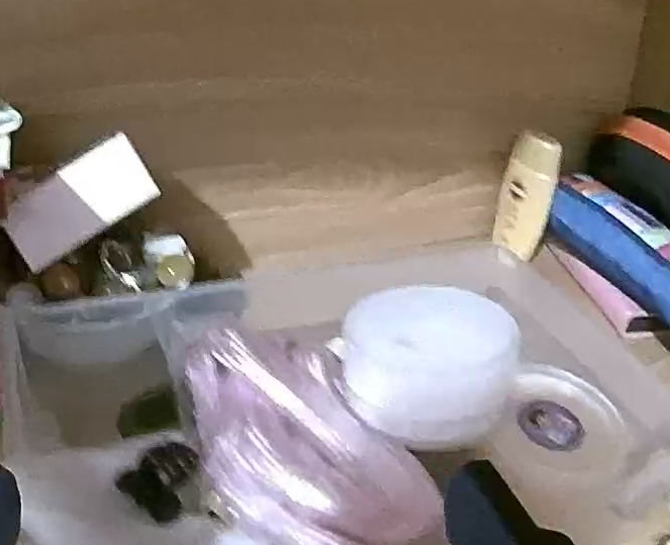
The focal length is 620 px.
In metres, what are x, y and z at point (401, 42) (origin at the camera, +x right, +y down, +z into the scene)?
(0.046, -0.147, 0.380)

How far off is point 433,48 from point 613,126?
7.10 inches

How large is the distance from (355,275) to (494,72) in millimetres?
225

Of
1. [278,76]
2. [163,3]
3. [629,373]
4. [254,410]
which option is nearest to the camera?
[254,410]

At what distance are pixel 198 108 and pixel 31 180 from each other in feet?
0.370

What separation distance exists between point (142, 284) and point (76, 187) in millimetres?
58

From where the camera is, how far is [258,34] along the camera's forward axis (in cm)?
33.5

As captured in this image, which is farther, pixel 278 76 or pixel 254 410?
pixel 278 76

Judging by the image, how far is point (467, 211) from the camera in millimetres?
480

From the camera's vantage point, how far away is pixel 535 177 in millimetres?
430

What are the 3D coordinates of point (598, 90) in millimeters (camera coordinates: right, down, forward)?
(229, -154, 482)

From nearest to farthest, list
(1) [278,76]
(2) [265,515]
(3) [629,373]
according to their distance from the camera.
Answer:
(2) [265,515]
(3) [629,373]
(1) [278,76]

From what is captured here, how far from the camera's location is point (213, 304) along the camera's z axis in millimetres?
261

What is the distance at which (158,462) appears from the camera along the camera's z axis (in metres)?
0.158

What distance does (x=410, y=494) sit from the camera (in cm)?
18.4

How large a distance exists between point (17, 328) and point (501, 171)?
377 millimetres

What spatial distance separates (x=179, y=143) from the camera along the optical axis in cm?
34.6

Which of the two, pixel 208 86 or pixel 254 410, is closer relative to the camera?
pixel 254 410

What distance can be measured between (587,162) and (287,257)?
269 millimetres

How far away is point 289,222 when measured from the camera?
16.13 inches

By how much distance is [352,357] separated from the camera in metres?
0.213

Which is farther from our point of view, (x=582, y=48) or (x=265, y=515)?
(x=582, y=48)

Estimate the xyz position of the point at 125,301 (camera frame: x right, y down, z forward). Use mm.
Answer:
(-85, 12, 243)
